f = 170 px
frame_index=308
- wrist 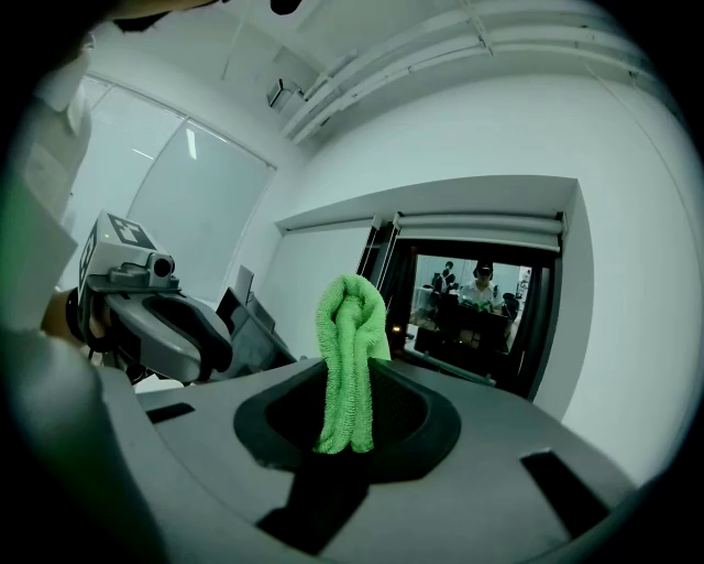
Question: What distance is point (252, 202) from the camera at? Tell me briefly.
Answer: Maybe 152.7 cm.

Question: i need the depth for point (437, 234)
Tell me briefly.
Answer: Around 68.4 cm.

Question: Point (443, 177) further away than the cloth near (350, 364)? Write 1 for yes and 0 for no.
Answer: 1

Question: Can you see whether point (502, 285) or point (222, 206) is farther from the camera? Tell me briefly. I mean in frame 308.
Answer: It's point (222, 206).

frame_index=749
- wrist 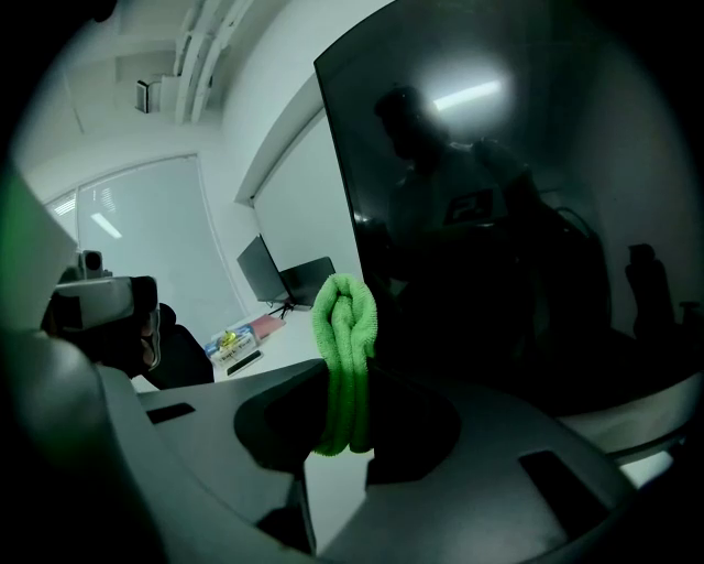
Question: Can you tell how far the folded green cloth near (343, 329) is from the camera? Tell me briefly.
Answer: It's about 9.9 cm away.

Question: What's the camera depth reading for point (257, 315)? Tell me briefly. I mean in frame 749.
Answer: The camera is 119.0 cm from point (257, 315).

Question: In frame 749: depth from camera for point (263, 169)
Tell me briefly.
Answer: Looks like 97.2 cm.

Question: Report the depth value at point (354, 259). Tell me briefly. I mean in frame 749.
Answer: About 84.9 cm from the camera.

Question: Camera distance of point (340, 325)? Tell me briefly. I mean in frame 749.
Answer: It's 10.0 cm away.

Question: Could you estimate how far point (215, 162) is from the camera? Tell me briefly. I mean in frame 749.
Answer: Its depth is about 109.3 cm.

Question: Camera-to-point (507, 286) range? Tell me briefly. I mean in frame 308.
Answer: 68.7 cm from the camera.

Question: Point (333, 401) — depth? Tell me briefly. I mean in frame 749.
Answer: Approximately 8.7 cm.

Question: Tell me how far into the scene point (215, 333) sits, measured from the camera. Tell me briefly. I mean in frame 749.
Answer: It's 109.3 cm away.

